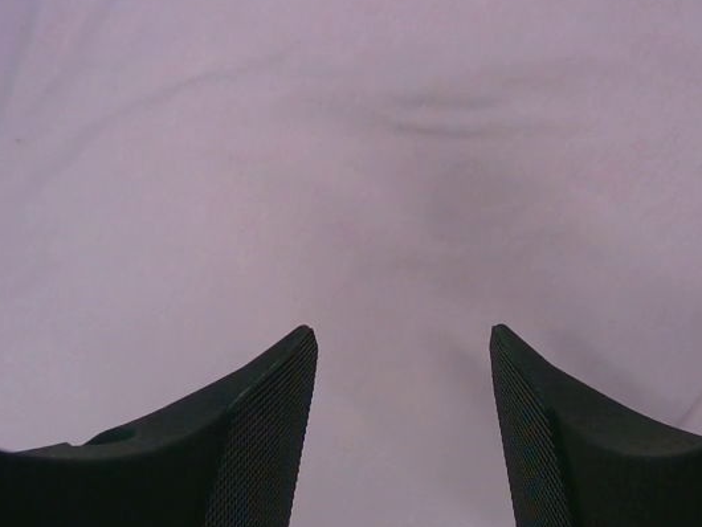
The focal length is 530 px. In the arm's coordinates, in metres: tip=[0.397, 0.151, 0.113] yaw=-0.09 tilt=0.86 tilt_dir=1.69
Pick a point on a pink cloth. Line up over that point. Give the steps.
Pink cloth: pixel (400, 152)
Where the gripper would land: (457, 303)
Error right in the picture ≈ -0.025 m
Error up in the picture ≈ 0.069 m
Picture right, in the arm's axes = (cos(yaw), sin(yaw)) = (cos(-0.09), sin(-0.09)) = (0.996, -0.090)
Picture up, in the arm's axes = (-sin(yaw), cos(yaw)) = (0.090, 0.996)
Move = error right × picture right + error up × picture up = -0.025 × (0.996, -0.090) + 0.069 × (0.090, 0.996) = (-0.019, 0.071) m
Target = tip + move = (0.397, 0.151) + (-0.019, 0.071) = (0.378, 0.222) m
Distance to move = √((-0.019)² + 0.071²) = 0.073 m
Lined up already (within 0.02 m)? 0.073 ≥ 0.02, so no
